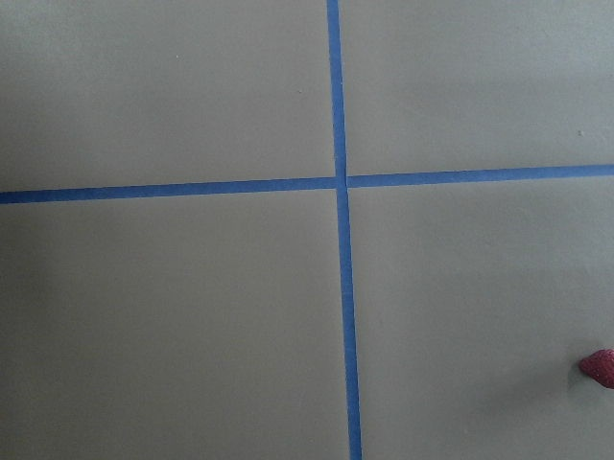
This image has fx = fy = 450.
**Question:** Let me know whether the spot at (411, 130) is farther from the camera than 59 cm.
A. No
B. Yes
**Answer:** A. No

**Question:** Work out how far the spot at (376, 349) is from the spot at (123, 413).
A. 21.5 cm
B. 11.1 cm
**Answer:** A. 21.5 cm

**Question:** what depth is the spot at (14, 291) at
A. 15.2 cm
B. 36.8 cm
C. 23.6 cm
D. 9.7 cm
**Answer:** B. 36.8 cm

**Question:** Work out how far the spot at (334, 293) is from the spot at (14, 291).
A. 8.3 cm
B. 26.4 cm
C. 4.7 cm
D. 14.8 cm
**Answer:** B. 26.4 cm

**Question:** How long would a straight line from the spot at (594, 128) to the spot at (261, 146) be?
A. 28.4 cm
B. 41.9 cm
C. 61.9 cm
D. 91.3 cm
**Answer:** A. 28.4 cm

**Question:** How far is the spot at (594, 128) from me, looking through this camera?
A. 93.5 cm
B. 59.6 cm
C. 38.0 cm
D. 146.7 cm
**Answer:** C. 38.0 cm

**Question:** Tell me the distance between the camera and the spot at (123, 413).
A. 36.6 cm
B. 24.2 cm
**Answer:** A. 36.6 cm

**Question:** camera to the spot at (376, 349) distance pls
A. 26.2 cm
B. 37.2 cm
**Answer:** B. 37.2 cm

